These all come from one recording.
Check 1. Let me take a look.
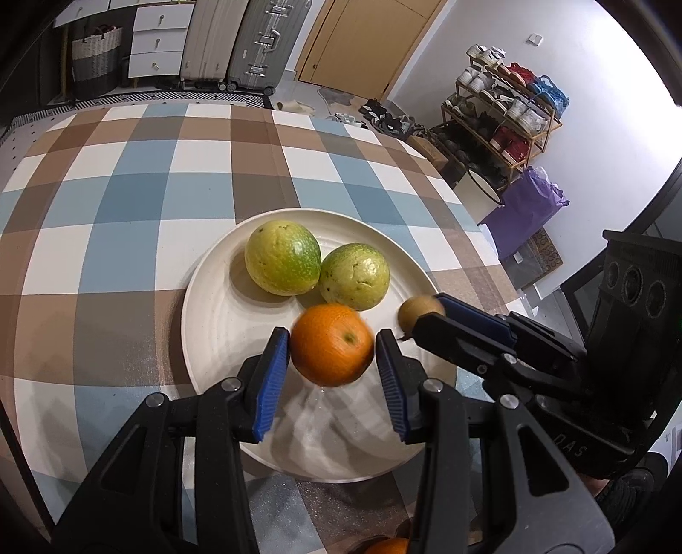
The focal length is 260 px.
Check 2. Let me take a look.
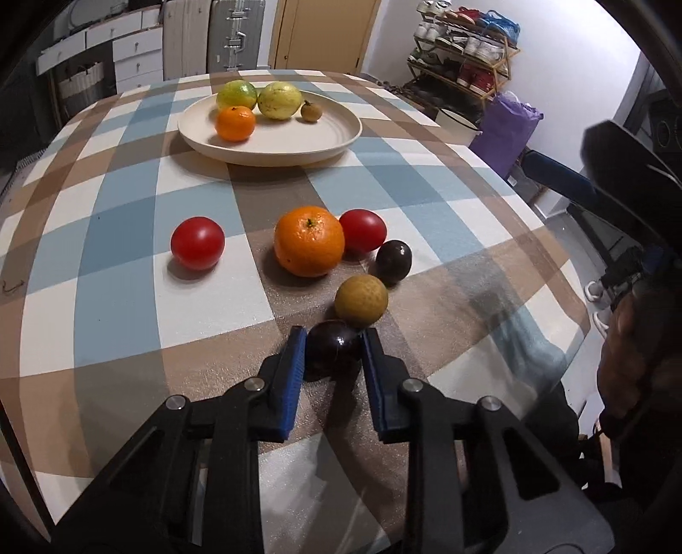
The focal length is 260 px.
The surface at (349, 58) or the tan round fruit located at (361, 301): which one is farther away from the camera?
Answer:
the surface at (349, 58)
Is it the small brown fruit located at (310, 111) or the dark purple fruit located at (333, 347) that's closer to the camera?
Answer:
the dark purple fruit
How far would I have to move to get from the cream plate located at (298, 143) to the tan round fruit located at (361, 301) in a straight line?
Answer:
197 mm
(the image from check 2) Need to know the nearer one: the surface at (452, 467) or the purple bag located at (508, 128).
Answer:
the surface at (452, 467)
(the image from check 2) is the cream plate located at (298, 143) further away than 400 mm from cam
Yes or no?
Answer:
no
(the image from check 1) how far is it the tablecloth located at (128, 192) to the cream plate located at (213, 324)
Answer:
161 mm
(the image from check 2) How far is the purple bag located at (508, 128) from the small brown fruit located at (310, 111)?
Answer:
1335 mm
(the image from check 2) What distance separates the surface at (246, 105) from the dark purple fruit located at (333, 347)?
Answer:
280 mm
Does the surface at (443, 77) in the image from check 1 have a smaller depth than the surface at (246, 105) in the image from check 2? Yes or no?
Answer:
no
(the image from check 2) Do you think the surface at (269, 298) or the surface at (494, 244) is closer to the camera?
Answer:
the surface at (269, 298)
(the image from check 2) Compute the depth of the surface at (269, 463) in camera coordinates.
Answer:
95 mm
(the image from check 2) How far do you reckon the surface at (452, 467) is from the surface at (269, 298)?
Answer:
127 mm
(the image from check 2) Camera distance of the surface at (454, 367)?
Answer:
144 mm
